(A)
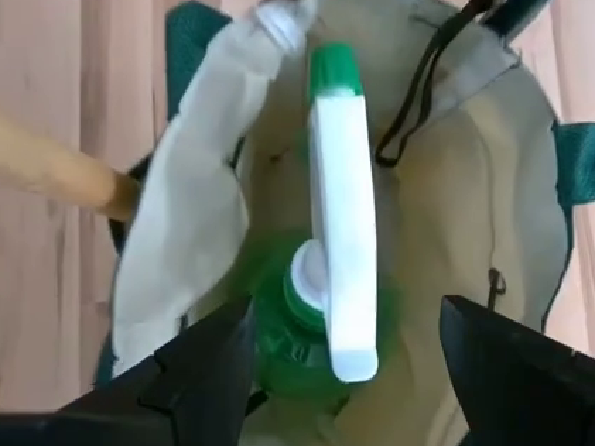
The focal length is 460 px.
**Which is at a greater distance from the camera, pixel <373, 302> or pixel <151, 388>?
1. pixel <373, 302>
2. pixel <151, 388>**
1

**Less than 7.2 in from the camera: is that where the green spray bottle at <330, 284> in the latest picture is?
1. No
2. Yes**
2

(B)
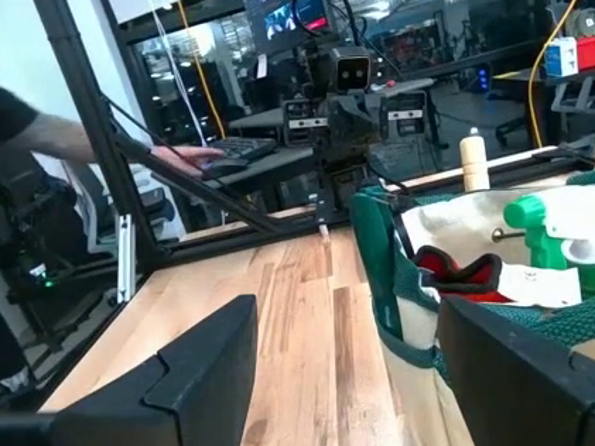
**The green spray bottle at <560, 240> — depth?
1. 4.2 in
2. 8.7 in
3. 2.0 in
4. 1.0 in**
2

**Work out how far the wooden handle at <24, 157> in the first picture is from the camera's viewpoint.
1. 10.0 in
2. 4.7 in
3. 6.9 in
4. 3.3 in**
2

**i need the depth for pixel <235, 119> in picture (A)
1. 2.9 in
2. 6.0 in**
2

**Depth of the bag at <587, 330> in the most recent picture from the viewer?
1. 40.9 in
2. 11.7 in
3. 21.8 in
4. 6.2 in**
4

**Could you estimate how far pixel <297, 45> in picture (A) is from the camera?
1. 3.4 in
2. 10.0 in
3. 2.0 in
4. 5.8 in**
4

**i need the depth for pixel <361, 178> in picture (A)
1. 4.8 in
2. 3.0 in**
1

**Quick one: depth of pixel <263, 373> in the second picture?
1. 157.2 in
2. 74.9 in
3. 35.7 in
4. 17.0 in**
4

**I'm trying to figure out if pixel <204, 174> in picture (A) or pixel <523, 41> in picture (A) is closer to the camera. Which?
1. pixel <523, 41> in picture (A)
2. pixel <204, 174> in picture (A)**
2

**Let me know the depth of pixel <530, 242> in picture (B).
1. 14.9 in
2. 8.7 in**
2

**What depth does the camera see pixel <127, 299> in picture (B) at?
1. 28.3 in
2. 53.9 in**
1

